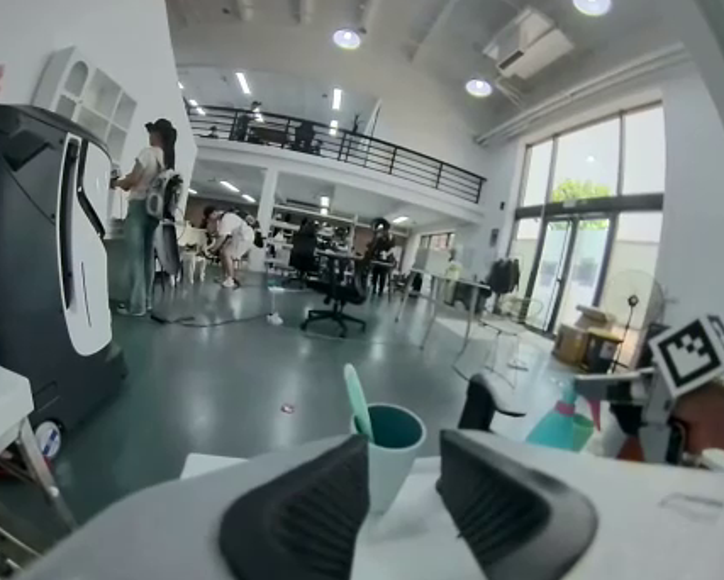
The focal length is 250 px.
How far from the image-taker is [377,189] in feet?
17.12

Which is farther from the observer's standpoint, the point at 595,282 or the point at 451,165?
the point at 451,165

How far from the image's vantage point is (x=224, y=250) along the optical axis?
10.848 feet

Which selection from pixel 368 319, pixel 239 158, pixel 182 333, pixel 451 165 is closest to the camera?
pixel 182 333

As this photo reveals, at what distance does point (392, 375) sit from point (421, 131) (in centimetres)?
577.5

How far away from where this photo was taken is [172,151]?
1.67 metres

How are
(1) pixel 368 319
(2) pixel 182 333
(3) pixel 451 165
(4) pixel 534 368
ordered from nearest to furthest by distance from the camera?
1. (2) pixel 182 333
2. (4) pixel 534 368
3. (1) pixel 368 319
4. (3) pixel 451 165

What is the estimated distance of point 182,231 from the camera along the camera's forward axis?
280.2 cm

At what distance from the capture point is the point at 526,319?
4.23 m

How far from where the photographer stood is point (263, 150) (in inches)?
185.76

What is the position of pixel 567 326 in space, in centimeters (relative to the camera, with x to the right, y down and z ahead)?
(270.8, 45.7, 274.5)

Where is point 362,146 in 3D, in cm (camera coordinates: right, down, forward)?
(-5.0, -318.5, 533.1)

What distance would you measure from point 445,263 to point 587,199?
3.17 meters

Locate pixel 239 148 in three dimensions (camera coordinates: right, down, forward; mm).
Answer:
(-2491, -2852, 4667)

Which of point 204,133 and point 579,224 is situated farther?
point 204,133

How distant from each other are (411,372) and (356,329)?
888 mm

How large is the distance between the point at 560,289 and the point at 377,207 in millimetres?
4513

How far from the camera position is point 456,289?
593.6 centimetres

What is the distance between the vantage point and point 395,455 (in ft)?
0.67

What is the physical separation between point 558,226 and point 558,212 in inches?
9.96

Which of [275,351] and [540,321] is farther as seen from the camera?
[540,321]

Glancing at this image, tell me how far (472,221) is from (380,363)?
515.7 centimetres

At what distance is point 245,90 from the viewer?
569.6 centimetres
